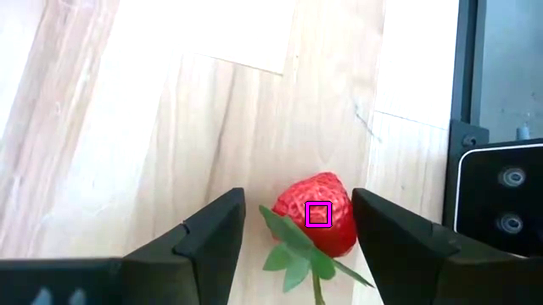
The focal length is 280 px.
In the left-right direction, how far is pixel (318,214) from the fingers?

It comes to 5 mm right.

